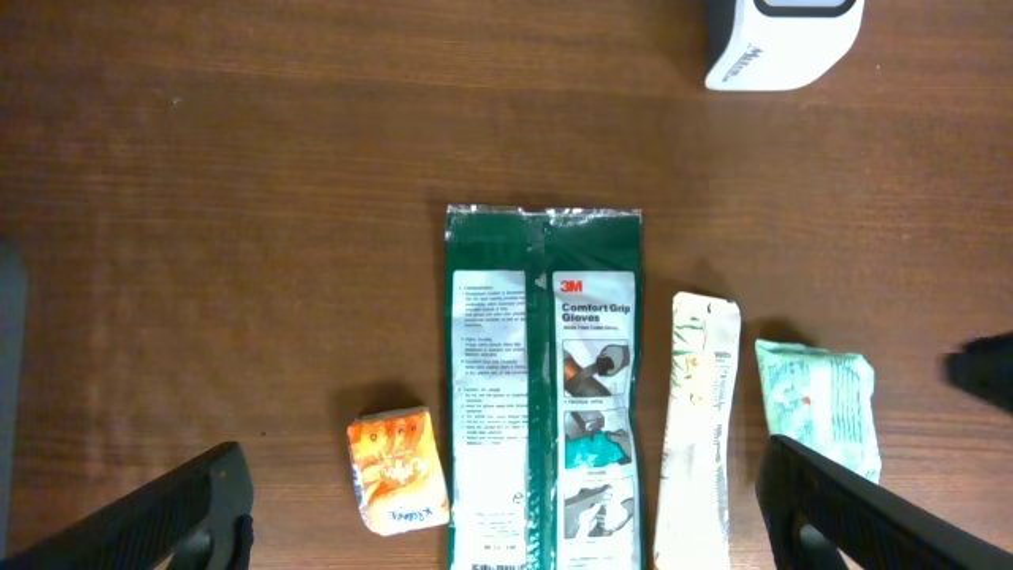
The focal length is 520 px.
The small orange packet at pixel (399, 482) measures 5.6 cm across.
